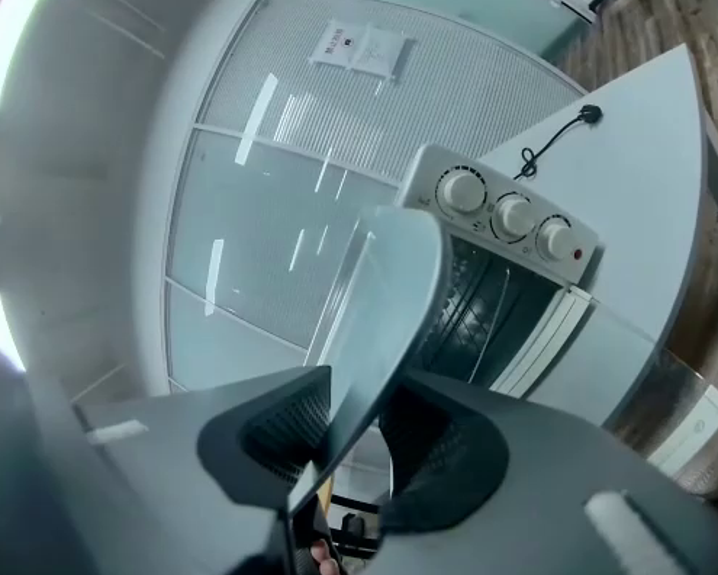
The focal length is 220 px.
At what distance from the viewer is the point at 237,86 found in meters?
0.85

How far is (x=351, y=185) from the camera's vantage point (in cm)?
98.1

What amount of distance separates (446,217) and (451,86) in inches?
44.12

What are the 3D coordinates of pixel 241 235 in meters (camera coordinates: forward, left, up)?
(1.139, 0.675, 0.283)

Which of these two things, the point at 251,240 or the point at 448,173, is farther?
the point at 251,240

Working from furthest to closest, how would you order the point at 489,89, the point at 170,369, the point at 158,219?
the point at 170,369
the point at 158,219
the point at 489,89

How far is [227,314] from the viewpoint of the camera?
1321 millimetres

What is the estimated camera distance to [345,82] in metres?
0.81

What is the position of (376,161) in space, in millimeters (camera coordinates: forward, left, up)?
(929, -84, 592)

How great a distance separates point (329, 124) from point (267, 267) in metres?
0.84

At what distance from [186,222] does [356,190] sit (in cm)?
113.2

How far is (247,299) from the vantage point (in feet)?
4.15

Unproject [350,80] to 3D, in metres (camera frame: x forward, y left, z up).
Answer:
(0.804, 0.043, 1.017)

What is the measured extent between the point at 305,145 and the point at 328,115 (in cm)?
19.4

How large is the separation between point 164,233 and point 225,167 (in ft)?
2.25

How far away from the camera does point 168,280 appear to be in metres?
1.31

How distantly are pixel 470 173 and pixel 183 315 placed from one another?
1.90m

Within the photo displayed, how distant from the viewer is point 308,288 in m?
1.19

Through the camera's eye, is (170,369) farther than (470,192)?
Yes

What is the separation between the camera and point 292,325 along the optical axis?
4.204ft

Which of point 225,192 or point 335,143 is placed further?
point 225,192

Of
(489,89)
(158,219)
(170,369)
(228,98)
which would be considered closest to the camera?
(489,89)

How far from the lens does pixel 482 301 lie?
1.329 feet
